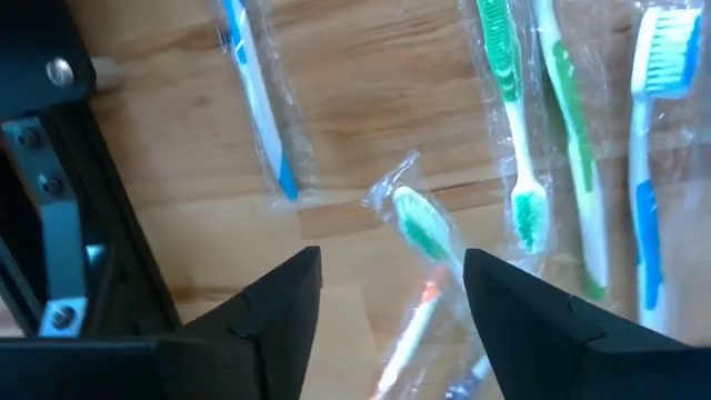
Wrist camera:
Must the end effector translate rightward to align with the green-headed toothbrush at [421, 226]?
Yep
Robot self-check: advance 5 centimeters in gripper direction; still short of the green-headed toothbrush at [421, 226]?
Nope
